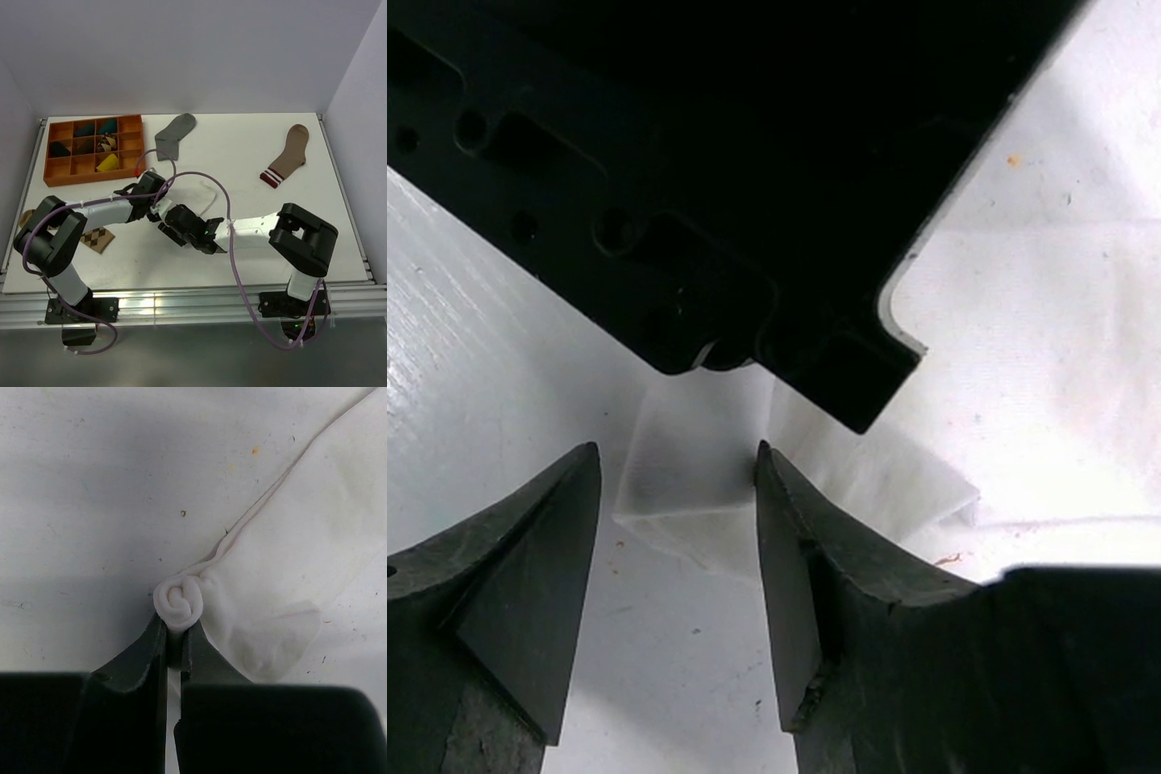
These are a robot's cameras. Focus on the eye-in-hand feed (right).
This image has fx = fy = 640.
Measured only along the gripper's pointing direction, how far away from the fingertips is the white sock at column 689, row 481, in meters? Number only.
0.007
What lateral offset separates the white sock at column 689, row 481 from the gripper's fingertips, in meters?
right 0.003
